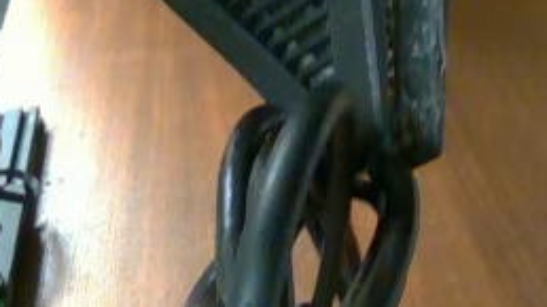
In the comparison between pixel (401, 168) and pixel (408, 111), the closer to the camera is pixel (401, 168).
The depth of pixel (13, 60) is 64.4 centimetres.
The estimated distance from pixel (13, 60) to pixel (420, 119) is 55.9 centimetres.
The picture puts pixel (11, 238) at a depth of 45.8 centimetres.
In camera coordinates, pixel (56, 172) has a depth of 53.9 centimetres.
